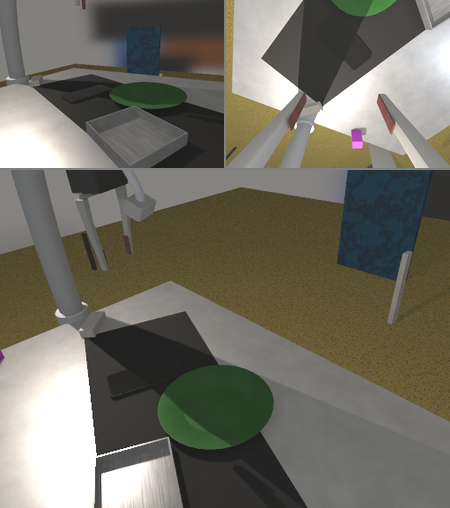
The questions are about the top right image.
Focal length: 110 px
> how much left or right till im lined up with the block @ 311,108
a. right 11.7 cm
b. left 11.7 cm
b
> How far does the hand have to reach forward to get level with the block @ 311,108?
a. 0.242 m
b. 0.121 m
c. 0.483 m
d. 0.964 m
a
